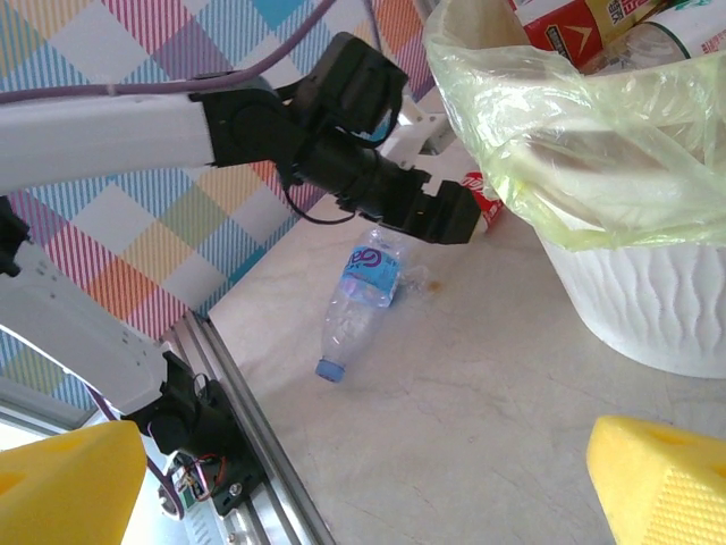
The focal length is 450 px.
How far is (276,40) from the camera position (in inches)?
28.55

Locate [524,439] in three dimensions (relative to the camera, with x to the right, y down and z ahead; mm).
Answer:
(148, 147, 392)

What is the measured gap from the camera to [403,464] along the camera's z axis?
0.436 meters

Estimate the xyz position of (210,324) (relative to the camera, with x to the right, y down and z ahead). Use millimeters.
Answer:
(-262, 89, 791)

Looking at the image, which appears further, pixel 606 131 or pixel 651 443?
pixel 606 131

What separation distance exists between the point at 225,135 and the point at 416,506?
36.0 cm

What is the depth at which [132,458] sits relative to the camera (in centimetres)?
9.0

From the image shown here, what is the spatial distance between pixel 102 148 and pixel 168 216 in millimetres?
449

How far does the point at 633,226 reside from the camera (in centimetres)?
20.3

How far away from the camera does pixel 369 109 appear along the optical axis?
361 mm

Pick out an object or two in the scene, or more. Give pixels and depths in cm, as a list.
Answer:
- blue-label bottle [363,291]: 53.4 cm

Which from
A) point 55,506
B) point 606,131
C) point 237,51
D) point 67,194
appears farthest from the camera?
point 237,51

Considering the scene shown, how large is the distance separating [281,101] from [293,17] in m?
0.472

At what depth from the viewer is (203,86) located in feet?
1.073

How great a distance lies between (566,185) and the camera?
0.674 feet

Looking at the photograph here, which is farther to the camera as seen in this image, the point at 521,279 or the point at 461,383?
the point at 521,279

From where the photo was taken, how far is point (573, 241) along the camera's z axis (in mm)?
241
